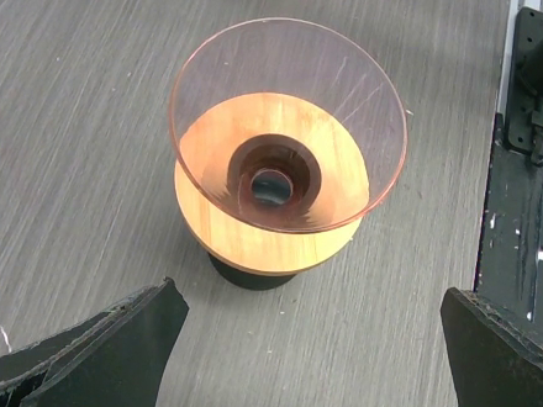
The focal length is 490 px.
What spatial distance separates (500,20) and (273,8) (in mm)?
277

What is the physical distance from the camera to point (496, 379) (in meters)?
0.101

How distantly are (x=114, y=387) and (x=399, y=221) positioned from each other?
1.271 feet

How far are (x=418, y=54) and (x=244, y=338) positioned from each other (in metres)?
0.361

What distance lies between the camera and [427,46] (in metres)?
0.543

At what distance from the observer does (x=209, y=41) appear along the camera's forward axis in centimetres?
24.4

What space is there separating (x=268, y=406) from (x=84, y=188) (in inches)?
9.54

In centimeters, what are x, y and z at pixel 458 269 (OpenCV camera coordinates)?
(18.0, 6.3, 44.8)

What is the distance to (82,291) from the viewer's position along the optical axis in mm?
403

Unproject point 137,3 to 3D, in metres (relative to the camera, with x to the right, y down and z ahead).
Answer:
(-0.132, -0.199, 0.513)

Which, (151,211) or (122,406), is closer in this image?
(122,406)

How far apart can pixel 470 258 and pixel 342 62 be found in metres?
0.277

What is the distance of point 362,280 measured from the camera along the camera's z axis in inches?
17.06

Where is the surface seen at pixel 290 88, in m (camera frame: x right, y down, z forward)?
(0.012, -0.071, 0.306)

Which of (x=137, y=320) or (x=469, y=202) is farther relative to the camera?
(x=469, y=202)

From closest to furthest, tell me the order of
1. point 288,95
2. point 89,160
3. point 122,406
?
point 122,406 → point 288,95 → point 89,160

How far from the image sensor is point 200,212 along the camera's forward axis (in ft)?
0.948

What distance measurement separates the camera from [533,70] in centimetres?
50.9

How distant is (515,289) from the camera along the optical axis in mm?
447

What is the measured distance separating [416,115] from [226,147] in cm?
27.7

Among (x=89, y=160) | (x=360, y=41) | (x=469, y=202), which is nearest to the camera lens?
(x=89, y=160)

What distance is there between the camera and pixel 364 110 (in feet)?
0.917

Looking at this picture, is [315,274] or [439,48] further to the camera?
[439,48]
